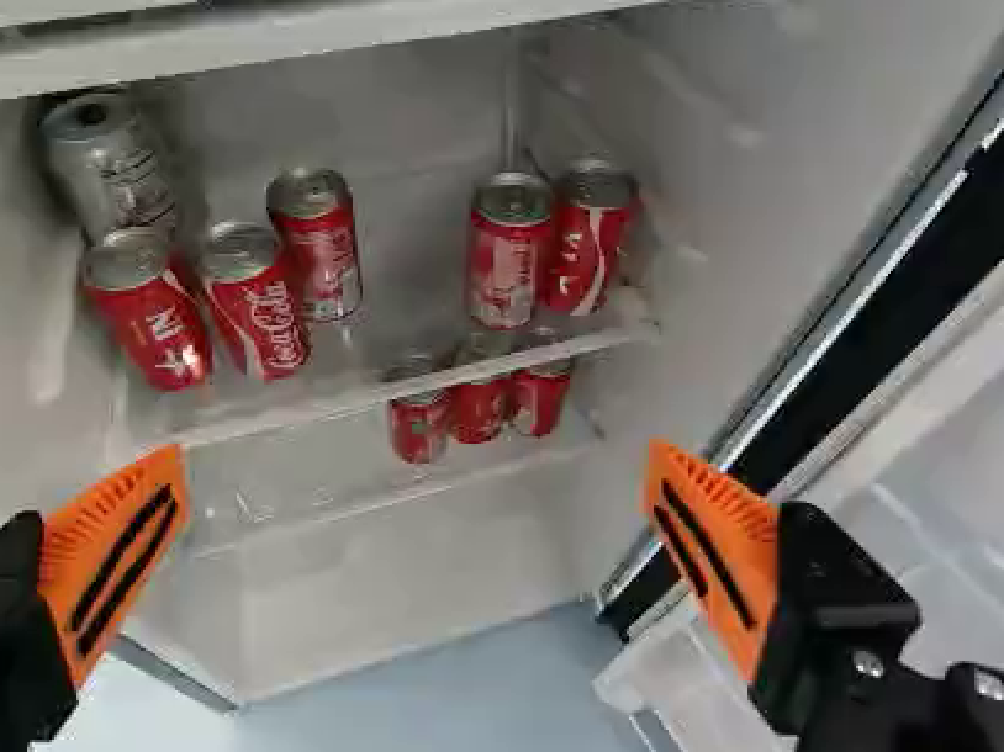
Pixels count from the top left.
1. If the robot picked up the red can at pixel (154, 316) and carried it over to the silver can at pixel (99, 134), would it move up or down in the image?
up
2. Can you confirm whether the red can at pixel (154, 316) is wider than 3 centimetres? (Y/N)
Y
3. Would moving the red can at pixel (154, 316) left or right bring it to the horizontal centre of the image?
right
